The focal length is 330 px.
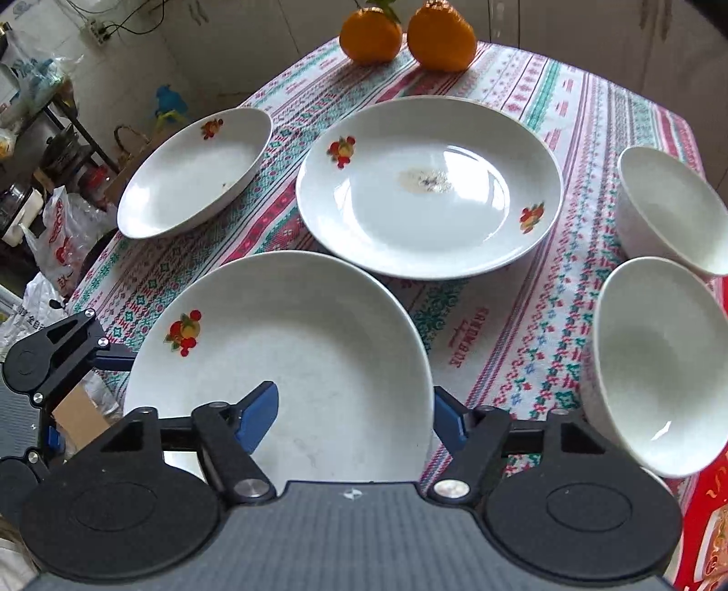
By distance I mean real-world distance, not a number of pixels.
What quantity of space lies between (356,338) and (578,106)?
348 millimetres

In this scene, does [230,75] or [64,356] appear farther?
[230,75]

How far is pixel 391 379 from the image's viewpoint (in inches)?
5.75

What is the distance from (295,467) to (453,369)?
0.319ft

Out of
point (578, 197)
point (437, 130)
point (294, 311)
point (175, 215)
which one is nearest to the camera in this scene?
point (294, 311)

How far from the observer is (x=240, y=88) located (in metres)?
1.363

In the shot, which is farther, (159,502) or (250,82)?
(250,82)

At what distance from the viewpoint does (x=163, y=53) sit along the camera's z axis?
1.179 m

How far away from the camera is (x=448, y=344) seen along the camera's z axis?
0.184 m

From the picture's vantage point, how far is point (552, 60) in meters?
0.301

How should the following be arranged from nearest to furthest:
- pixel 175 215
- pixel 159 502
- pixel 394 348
pixel 159 502, pixel 394 348, pixel 175 215

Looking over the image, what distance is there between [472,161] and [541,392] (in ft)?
0.589

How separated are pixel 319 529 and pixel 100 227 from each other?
128.4 centimetres

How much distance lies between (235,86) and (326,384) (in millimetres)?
1774

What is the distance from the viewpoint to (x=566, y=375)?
15.9cm

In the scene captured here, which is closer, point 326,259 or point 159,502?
point 159,502

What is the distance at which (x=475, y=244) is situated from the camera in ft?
0.662

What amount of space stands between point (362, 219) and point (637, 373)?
21.0cm

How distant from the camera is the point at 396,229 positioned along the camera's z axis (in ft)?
0.735

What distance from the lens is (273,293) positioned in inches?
7.17

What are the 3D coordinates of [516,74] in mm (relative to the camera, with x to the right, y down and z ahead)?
(194, -282, 293)

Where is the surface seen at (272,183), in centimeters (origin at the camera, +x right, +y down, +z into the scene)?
(-7.1, -11.3, 27.8)

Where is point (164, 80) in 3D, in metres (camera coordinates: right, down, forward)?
(-1.004, -1.238, 1.280)
